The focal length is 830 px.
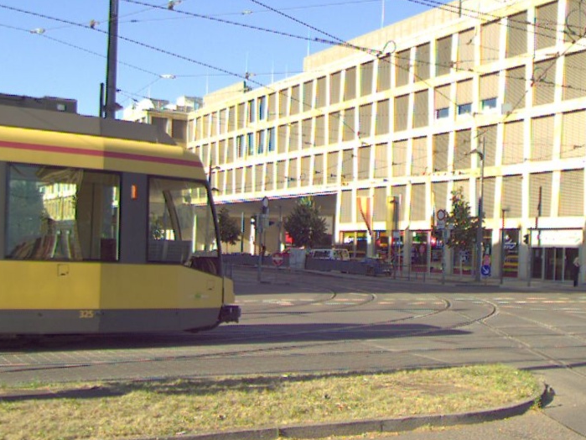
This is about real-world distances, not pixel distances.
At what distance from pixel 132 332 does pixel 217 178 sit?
2.78 meters

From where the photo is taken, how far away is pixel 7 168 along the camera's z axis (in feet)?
44.1

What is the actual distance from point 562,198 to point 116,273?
47381 mm

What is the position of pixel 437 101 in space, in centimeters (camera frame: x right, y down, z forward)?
(1162, -918, 6680)

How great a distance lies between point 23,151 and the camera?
37.6 feet

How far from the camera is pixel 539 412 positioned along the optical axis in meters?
7.74

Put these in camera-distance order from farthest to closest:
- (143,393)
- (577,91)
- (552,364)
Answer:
(577,91) → (552,364) → (143,393)

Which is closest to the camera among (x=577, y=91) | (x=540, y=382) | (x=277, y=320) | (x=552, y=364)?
(x=540, y=382)

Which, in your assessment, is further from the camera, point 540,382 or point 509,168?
point 509,168

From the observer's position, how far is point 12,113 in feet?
38.1

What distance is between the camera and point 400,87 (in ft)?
232

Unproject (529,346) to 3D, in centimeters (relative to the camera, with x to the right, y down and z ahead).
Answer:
(393, 201, 1356)

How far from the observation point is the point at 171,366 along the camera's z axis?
9853mm

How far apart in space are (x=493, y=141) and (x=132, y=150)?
51369mm

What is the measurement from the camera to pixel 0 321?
1123 centimetres

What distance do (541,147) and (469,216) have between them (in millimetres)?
7026

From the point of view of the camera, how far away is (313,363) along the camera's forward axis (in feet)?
34.5

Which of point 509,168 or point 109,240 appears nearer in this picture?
point 109,240

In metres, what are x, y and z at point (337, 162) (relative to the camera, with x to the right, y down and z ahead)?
(4.25, -5.23, 79.22)

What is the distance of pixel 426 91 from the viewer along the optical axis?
67545 mm

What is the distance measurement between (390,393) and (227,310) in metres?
5.71

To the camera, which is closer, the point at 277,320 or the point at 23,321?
the point at 23,321

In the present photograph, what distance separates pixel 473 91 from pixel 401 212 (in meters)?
12.1
